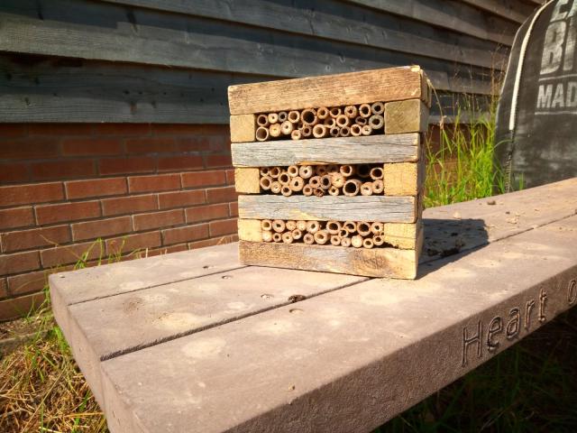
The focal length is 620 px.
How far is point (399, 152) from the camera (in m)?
1.159
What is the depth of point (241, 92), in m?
1.264
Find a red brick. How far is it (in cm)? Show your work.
Pixel: (67, 212)
Edges: (36, 216), (99, 208)
Span in pixels = √((99 − 36)² + (216 − 208)²) = 64 px
Actual span ≈ 20.0 cm
Depth = focal length × actual span / span in pixels = 620 × 20.0 / 64 = 193.8 cm
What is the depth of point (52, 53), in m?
1.852
